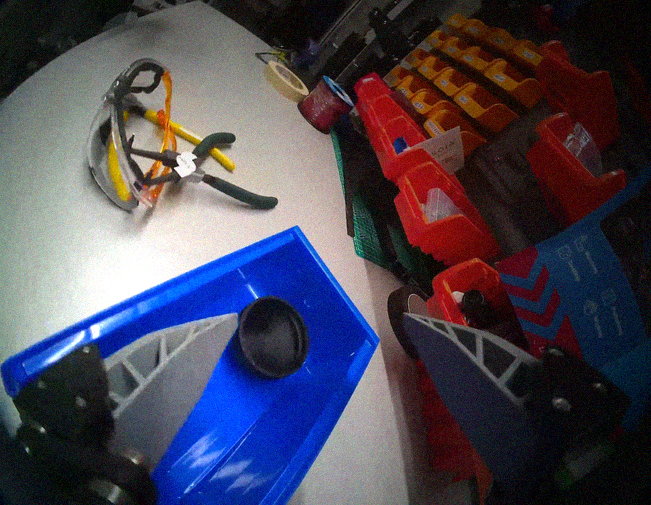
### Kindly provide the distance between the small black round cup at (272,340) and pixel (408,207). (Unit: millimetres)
228 mm.

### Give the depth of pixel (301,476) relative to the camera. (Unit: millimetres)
94 mm.

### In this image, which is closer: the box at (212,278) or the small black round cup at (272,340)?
The box.

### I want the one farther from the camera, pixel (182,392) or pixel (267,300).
Pixel (267,300).

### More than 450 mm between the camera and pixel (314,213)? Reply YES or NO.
NO.

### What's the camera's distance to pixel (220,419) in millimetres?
147 mm.

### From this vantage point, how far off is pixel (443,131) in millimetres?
441 mm.

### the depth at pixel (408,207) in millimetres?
305 mm.

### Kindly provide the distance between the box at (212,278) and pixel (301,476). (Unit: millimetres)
101 mm.

